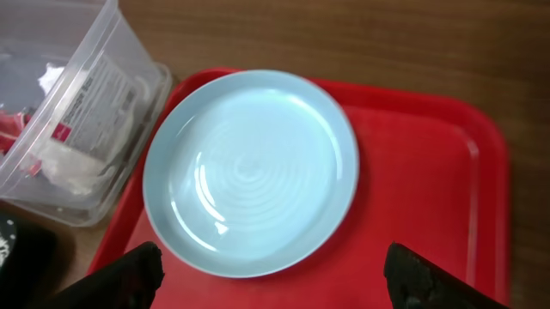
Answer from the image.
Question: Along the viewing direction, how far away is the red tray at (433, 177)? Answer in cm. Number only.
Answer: 22.6

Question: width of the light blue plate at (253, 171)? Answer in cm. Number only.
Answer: 18.6

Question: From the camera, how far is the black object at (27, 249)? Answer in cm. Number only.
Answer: 23.5

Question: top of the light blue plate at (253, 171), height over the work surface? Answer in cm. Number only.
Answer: 2.1

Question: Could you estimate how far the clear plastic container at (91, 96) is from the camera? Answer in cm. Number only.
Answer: 21.7

